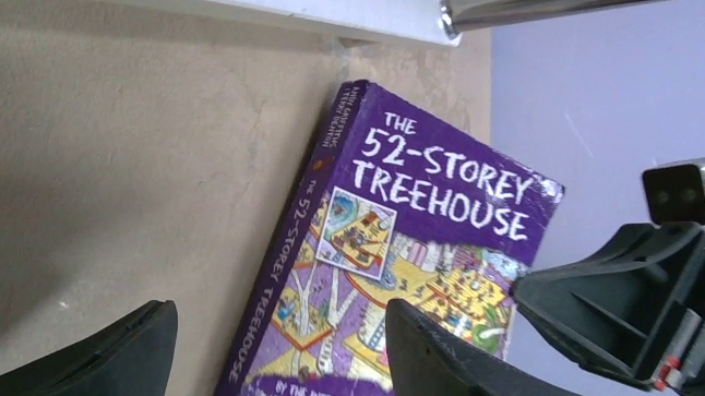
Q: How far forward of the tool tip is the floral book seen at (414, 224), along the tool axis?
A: Around 9.2 centimeters.
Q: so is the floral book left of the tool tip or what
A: Nope.
